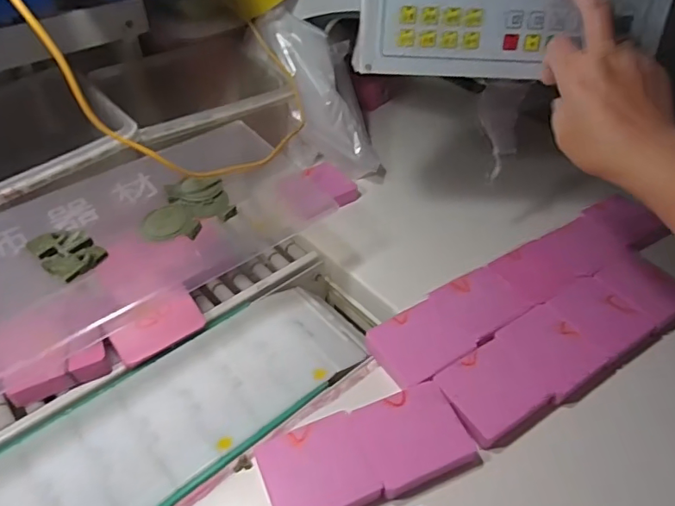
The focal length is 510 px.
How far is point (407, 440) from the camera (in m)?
0.39
